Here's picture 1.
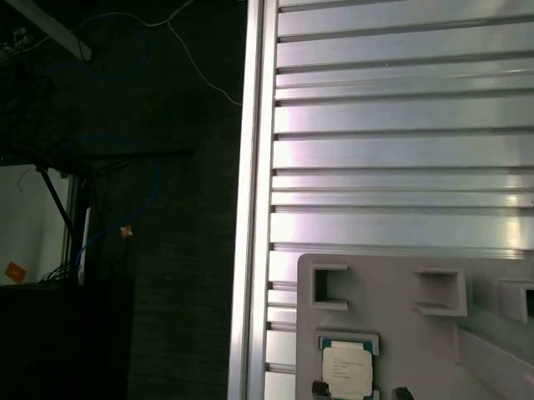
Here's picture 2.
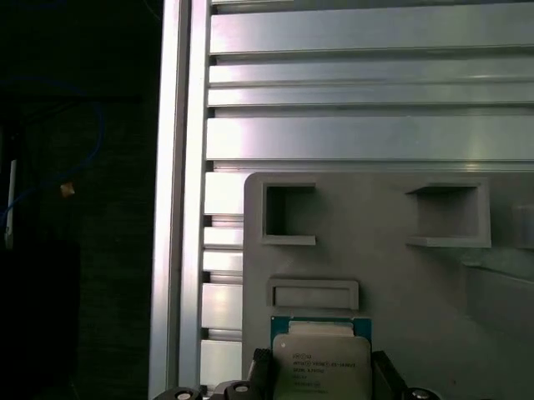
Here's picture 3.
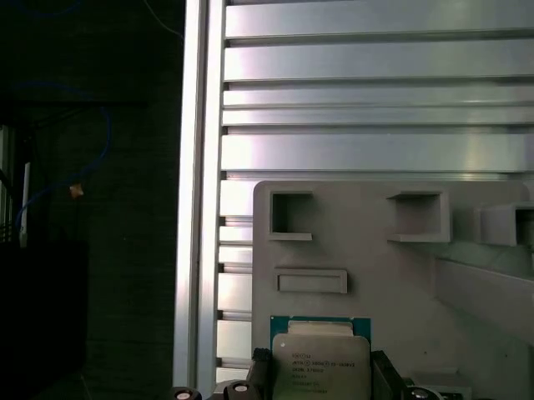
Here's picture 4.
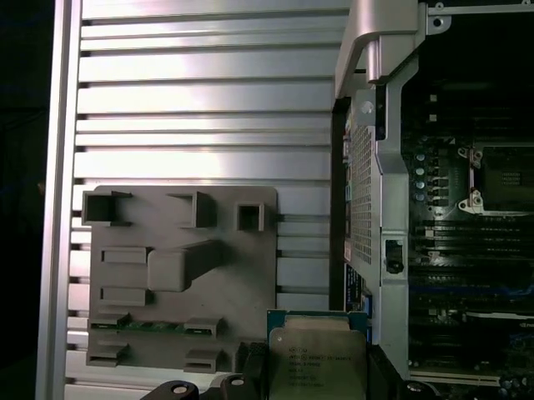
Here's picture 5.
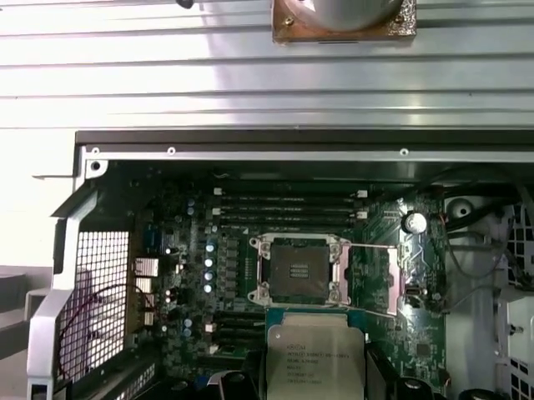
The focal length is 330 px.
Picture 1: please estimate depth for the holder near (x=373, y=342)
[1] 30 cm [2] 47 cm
[1] 30 cm

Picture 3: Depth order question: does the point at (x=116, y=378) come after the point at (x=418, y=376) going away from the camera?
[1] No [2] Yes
[2] Yes

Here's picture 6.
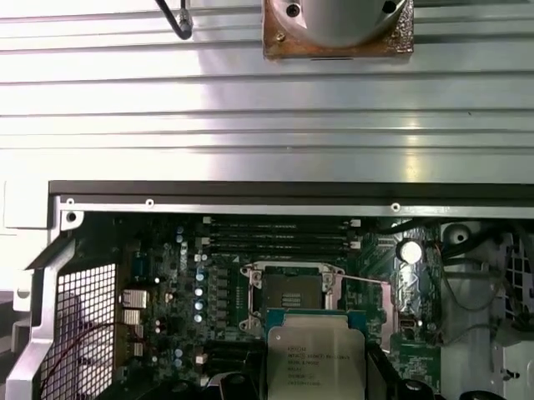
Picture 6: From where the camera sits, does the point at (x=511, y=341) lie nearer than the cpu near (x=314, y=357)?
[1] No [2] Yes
[1] No

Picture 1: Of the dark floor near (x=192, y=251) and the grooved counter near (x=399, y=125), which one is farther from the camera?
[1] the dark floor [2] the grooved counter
[1] the dark floor

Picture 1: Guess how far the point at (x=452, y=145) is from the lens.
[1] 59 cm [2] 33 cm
[2] 33 cm

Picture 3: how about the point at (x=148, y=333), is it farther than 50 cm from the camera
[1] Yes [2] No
[1] Yes

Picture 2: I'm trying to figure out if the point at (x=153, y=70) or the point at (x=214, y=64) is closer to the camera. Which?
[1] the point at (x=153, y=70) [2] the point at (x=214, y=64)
[2] the point at (x=214, y=64)

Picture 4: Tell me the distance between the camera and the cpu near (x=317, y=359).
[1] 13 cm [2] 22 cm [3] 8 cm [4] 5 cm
[1] 13 cm

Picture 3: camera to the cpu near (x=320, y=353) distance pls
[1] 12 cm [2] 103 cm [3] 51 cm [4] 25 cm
[1] 12 cm

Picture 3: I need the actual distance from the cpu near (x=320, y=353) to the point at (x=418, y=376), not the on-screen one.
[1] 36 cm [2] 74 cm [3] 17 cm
[3] 17 cm

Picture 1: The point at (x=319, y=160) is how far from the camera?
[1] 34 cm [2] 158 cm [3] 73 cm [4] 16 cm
[1] 34 cm

